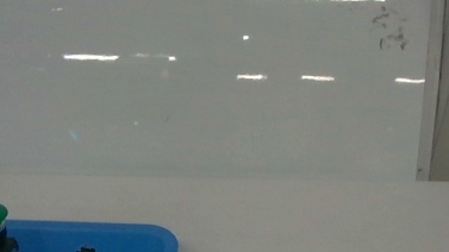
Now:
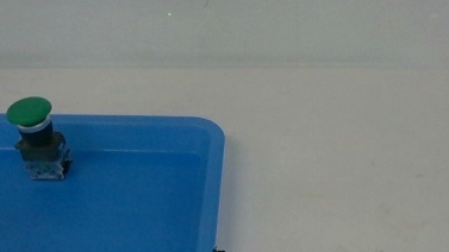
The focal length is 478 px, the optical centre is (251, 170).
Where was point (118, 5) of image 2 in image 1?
[83, 116]
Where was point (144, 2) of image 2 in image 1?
[109, 115]
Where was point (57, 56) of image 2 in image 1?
[20, 162]
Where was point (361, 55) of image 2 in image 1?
[312, 166]
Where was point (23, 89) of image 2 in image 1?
out of view
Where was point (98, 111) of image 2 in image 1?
[55, 216]
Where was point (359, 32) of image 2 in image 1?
[309, 146]
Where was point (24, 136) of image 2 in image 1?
out of view
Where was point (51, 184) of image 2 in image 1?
out of view
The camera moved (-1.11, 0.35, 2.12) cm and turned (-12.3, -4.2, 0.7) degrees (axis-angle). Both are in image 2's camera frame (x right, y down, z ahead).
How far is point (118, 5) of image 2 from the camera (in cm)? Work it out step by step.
In image 1: (83, 116)
Lens distortion: small
Without the rotation = (83, 116) rotated by (12.3, 4.2, -0.7) degrees = (113, 12)
Shift in y = 12 - 5 = 7 px, too small to triangulate
Estimated depth ~ 60.2 cm
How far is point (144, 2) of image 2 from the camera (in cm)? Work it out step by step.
In image 1: (109, 115)
Lens distortion: small
Without the rotation = (109, 115) rotated by (12.3, 4.2, -0.7) degrees = (139, 10)
Shift in y = 10 - 2 = 8 px, too small to triangulate
Estimated depth ~ 60.1 cm
